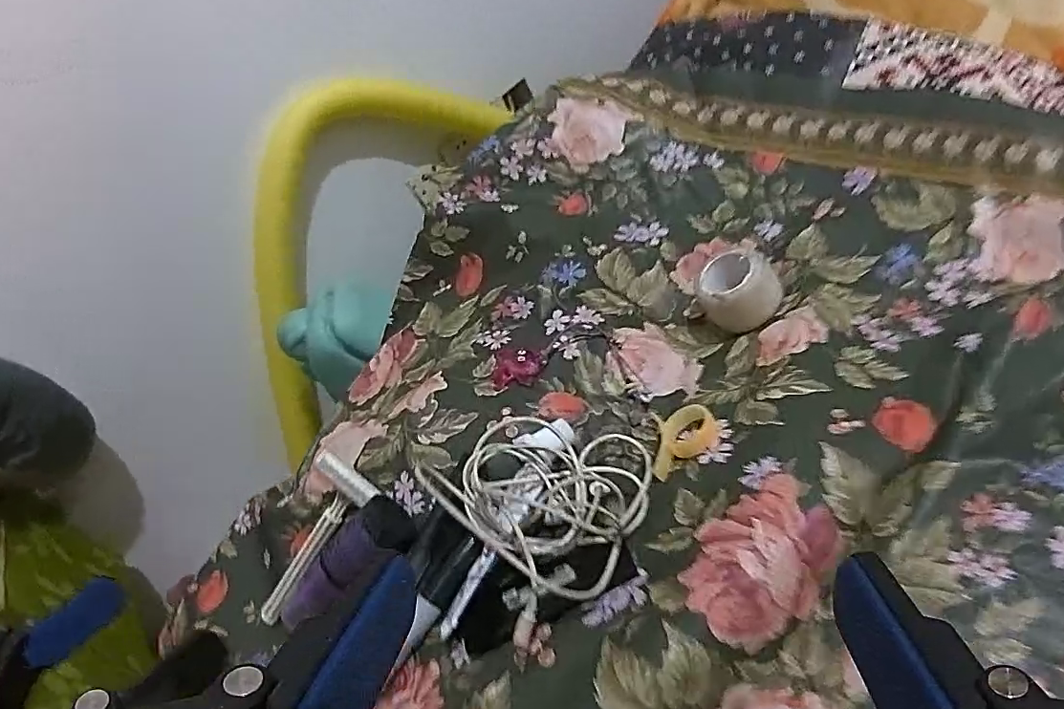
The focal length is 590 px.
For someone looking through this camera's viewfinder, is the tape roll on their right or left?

right

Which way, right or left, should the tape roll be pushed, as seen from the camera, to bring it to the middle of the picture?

left

